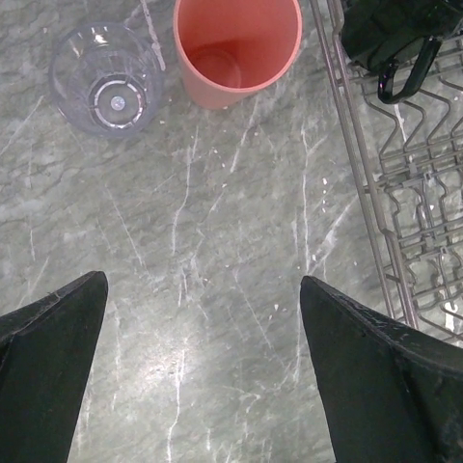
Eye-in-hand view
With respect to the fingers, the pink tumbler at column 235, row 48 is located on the right.
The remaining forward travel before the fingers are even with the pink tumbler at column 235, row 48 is 0.280 meters.
